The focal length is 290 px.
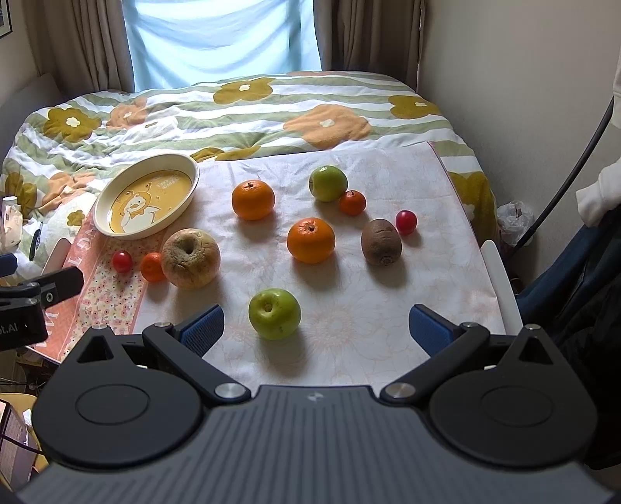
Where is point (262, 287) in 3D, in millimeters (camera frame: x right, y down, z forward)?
(-60, 58, 335)

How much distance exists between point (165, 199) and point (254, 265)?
21.0cm

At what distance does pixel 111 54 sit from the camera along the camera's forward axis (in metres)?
1.080

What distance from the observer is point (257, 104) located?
3.386 feet

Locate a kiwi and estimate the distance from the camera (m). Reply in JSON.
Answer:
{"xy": [380, 242], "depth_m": 0.334}

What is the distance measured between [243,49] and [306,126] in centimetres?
90.1

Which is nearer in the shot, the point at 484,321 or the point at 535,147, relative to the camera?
the point at 484,321

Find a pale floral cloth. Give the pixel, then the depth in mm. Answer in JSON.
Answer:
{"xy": [349, 317], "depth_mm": 309}

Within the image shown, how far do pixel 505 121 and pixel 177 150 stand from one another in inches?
44.59

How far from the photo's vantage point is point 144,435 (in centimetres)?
3.7

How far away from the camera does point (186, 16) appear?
1.135m

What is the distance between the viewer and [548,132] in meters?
0.593

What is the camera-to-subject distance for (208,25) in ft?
3.959

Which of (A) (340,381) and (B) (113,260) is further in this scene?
(B) (113,260)

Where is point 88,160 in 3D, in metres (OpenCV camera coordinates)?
(-0.908, -0.314, 0.876)

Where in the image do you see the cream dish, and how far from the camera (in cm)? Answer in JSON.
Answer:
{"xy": [104, 216], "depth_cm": 39.4}

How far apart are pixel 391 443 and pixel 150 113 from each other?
1.377 meters

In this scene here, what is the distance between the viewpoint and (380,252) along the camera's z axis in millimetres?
333

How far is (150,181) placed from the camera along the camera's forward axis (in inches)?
18.14

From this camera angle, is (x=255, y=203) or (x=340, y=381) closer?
(x=340, y=381)
